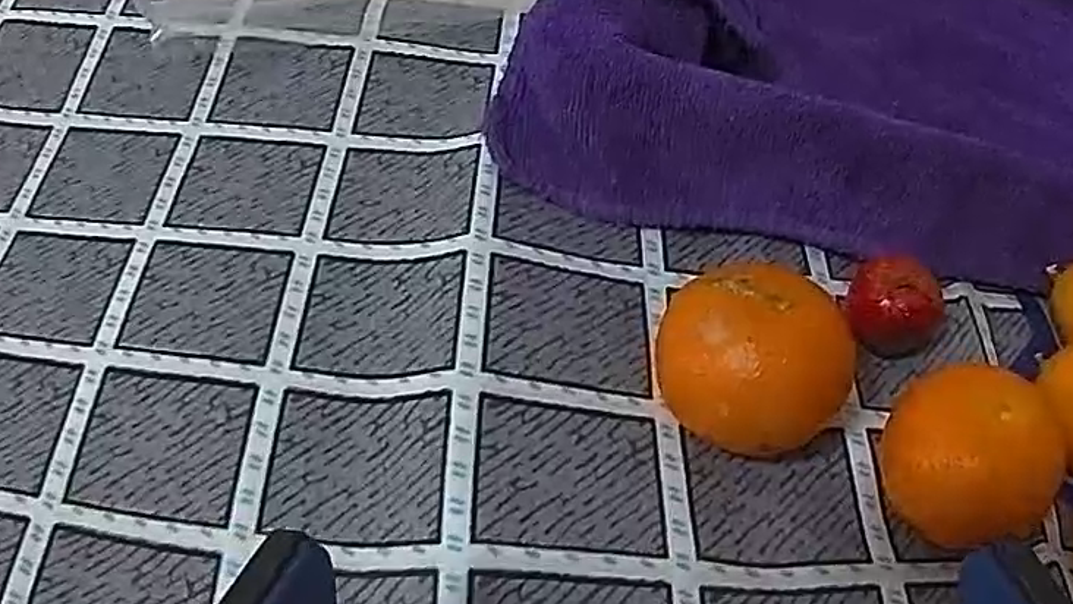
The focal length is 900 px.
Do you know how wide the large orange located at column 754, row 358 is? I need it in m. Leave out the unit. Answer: 0.040
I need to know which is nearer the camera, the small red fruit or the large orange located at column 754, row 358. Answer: large orange
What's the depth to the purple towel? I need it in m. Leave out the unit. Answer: 0.292
